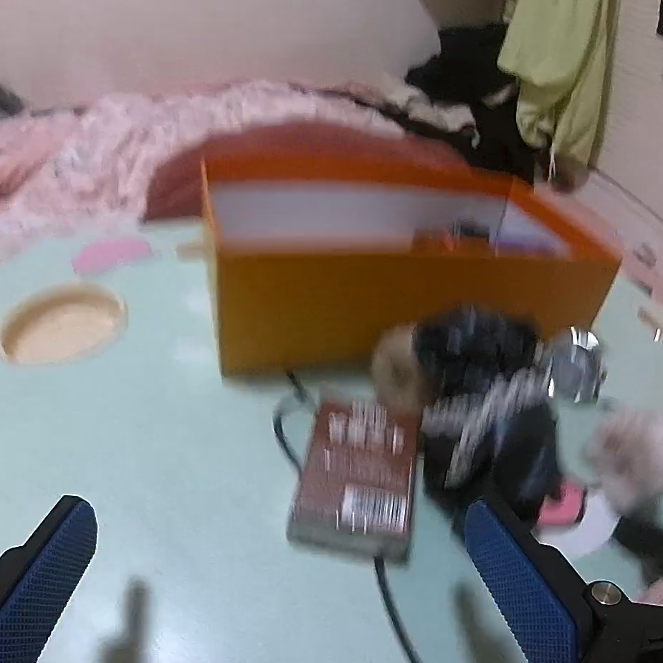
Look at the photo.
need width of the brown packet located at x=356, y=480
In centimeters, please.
4.0 centimeters
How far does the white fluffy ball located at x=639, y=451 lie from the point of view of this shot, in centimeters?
13.9 centimeters
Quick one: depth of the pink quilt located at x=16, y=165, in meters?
0.738 meters
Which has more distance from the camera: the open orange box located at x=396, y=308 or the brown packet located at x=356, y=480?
the open orange box
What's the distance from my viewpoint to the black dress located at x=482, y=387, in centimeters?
13.9 centimeters
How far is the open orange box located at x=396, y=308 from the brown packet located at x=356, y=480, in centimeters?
8.5 centimeters
